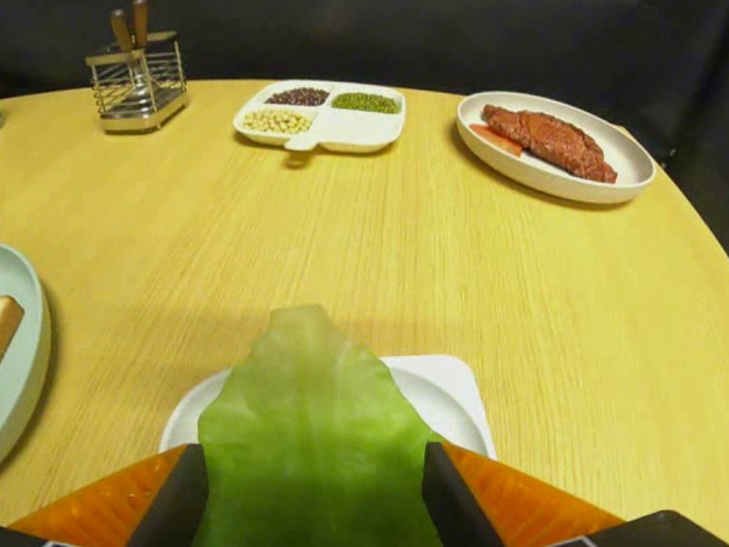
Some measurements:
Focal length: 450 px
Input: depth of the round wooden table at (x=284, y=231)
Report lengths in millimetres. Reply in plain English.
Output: The distance between the lens and the round wooden table at (x=284, y=231) is 312 millimetres.
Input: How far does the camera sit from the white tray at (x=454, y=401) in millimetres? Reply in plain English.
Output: The range from the camera to the white tray at (x=454, y=401) is 196 millimetres.
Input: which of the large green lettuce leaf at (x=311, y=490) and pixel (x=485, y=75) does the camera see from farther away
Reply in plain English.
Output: Of the large green lettuce leaf at (x=311, y=490) and pixel (x=485, y=75), the more distant from the viewpoint is pixel (x=485, y=75).
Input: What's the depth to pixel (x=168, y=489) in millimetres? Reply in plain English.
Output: The distance from the camera to pixel (x=168, y=489) comes out to 105 millimetres.
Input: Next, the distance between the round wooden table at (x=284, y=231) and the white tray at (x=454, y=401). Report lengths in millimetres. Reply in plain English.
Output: The direct distance between the round wooden table at (x=284, y=231) and the white tray at (x=454, y=401) works out to 183 millimetres.
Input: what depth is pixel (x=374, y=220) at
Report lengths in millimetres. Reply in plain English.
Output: Measured from the camera, pixel (x=374, y=220) is 326 millimetres away.
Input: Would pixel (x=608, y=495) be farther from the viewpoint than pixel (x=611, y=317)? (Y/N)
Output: N.
